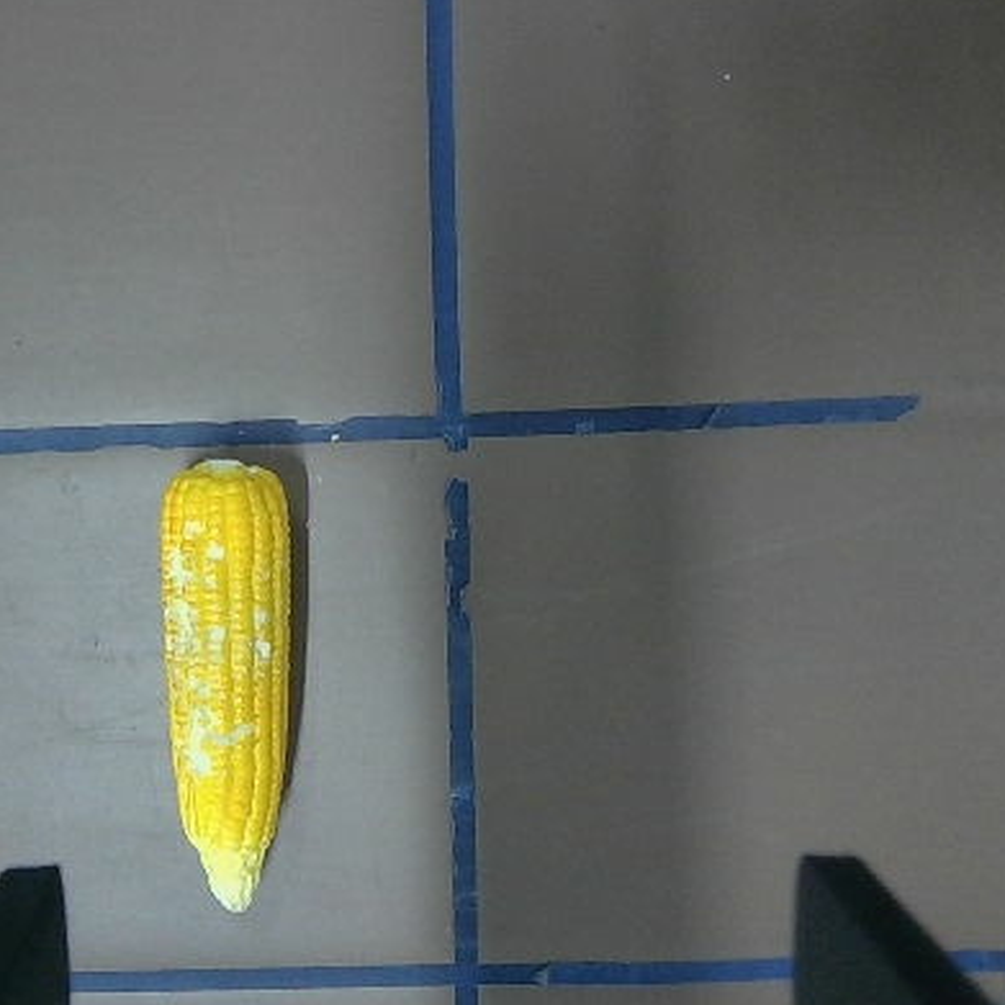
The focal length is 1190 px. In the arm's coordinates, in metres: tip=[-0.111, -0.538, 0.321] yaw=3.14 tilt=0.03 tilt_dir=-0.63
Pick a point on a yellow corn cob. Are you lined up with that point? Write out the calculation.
Yellow corn cob: at (227, 566)
Going straight down, the gripper lands at: (383, 525)
Offset right in the picture ~ -0.059 m
Offset up in the picture ~ -0.006 m
Picture right, in the arm's axes = (cos(yaw), sin(yaw)) = (cos(3.14), sin(3.14)) = (-1.000, 0.002)
Picture up, in the arm's axes = (-sin(yaw), cos(yaw)) = (-0.002, -1.000)
Move = offset right * picture right + offset up * picture up = -0.059 * (-1.000, 0.002) + (-0.006) * (-0.002, -1.000) = (0.059, 0.006) m
New position = tip + move = (-0.111, -0.538) + (0.059, 0.006) = (-0.052, -0.532) m
Distance to move = sqrt(0.059**2 + 0.006**2) = 0.059 m
Lined up (within 0.02 m)? 0.059 >= 0.02, so no
